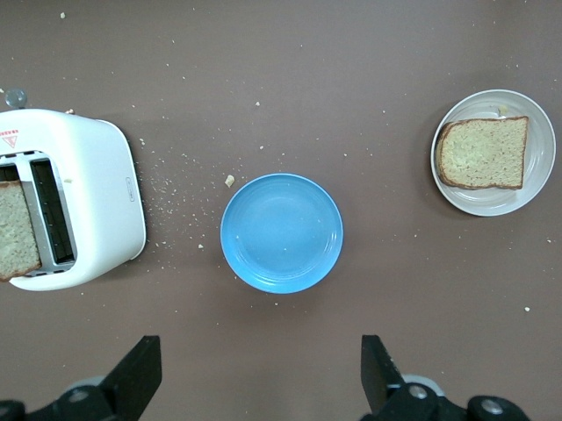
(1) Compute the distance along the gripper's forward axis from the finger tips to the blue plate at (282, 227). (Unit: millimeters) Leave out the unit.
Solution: 403
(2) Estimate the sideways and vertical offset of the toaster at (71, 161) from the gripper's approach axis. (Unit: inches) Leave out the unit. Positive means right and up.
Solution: -9, 4
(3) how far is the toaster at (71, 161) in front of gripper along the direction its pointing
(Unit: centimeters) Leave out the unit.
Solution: 24
